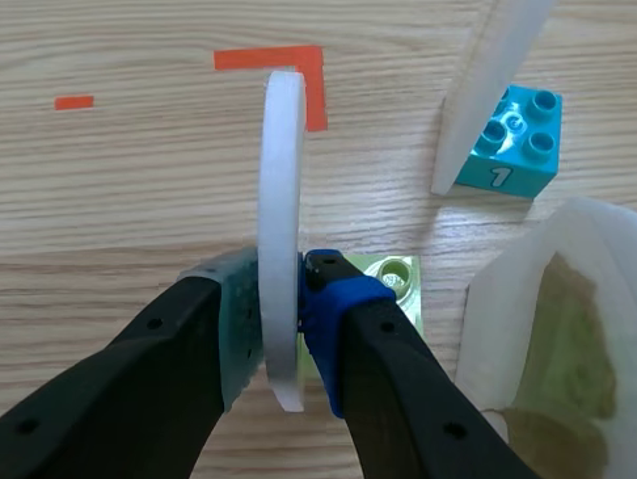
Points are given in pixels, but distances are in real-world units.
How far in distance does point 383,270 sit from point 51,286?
0.11 meters

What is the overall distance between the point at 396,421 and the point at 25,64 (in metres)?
0.21

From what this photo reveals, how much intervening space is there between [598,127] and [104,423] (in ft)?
0.65

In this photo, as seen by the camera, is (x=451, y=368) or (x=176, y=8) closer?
(x=451, y=368)

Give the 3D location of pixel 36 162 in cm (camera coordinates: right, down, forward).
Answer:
(-10.3, -2.8, 19.0)

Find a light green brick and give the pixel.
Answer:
(389, 285)

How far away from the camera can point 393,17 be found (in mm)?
214

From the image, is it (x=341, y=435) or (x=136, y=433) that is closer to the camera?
(x=136, y=433)

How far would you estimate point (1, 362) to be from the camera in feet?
0.54

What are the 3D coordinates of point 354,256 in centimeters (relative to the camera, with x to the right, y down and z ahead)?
(1.2, 0.6, 17.7)

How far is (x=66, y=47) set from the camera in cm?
20.9

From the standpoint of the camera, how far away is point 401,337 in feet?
0.27

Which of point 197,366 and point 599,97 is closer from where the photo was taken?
point 197,366

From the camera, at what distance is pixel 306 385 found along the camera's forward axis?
16.0 centimetres

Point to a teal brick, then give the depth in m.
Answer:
[513, 143], 0.169 m

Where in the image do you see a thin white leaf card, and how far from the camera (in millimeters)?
(281,162), 87 millimeters

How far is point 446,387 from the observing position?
2.72 inches

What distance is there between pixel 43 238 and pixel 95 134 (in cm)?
4.3

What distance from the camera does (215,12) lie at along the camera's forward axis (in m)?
0.21

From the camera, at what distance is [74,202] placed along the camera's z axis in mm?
184
